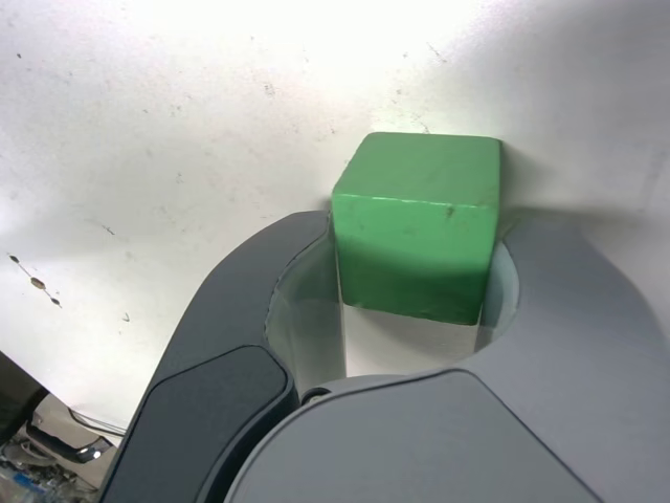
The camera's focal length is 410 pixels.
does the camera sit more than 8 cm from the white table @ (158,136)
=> yes
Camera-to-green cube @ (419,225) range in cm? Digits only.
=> 9.7
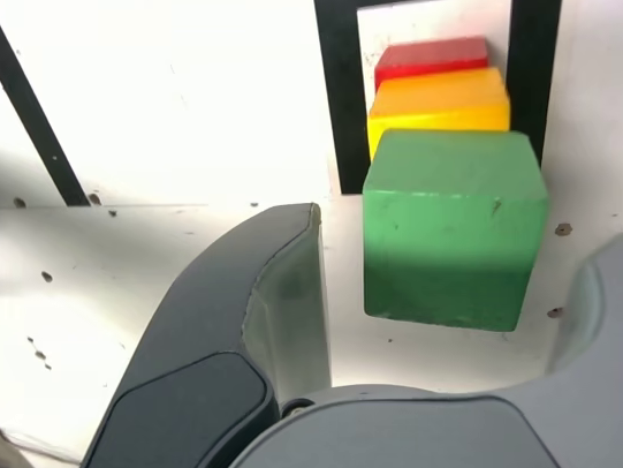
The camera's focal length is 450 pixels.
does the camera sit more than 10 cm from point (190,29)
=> yes
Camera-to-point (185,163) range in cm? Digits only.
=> 25.9
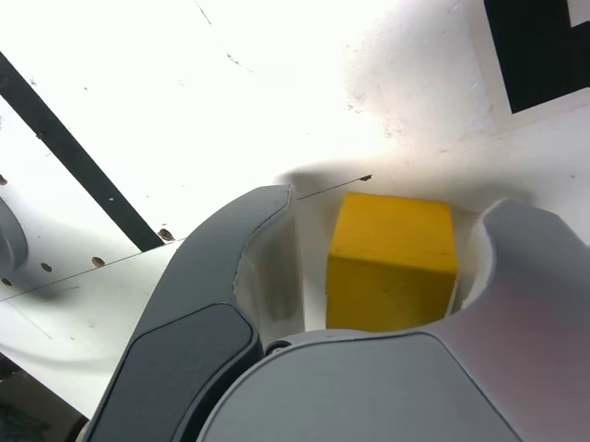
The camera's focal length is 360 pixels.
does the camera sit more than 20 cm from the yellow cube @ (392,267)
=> no
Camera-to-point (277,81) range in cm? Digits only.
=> 12.9
